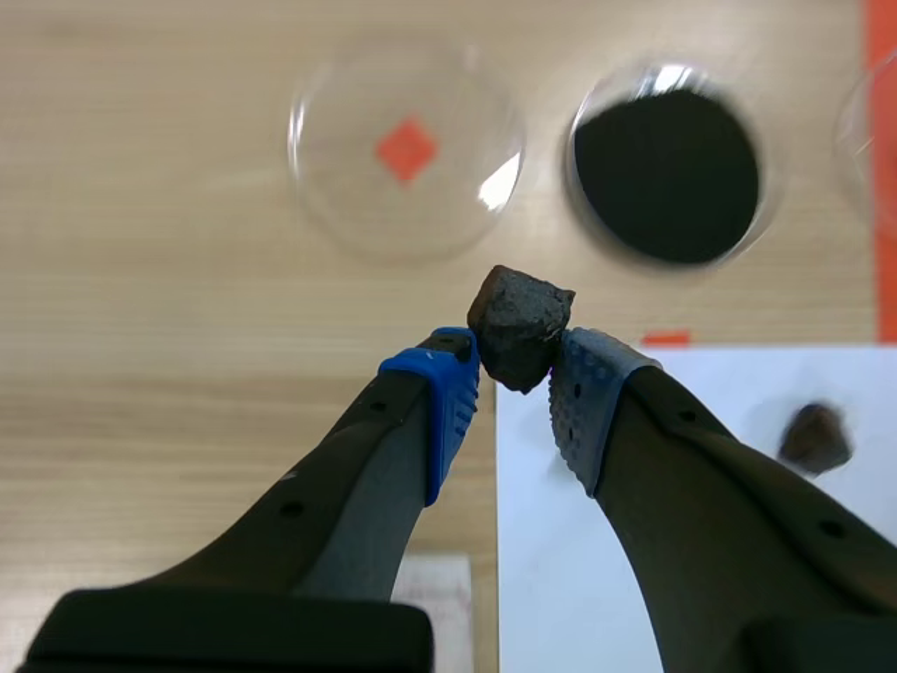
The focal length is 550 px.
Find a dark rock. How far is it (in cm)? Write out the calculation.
Location: (519, 316)
Edges: (495, 378), (533, 277)
Span in pixels = √((533 − 495)² + (378 − 277)²) = 108 px
Real span ≈ 2.9 cm
Distance = focal length × real span ÷ span in pixels = 550 × 2.9 ÷ 108 = 14.8 cm
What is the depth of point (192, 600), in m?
0.054
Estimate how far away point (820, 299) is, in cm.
22.2
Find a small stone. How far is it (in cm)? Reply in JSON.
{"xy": [815, 440], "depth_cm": 20.4}
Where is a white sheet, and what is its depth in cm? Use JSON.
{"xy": [571, 609], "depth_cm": 21.0}
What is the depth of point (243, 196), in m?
0.204
